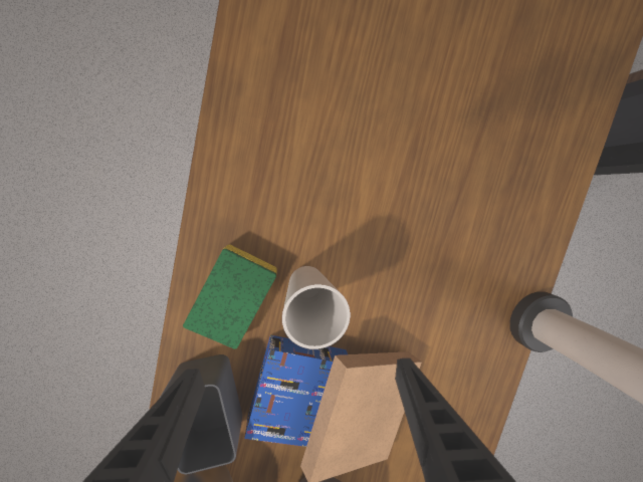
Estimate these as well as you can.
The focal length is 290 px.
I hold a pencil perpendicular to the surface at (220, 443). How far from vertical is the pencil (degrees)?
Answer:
90
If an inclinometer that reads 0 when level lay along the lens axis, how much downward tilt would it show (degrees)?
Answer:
78
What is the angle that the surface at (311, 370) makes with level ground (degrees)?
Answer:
0
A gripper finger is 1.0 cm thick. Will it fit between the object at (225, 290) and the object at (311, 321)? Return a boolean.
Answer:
true
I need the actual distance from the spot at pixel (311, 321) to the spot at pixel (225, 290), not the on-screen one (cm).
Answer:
10.7
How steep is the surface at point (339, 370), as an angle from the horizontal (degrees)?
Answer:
68
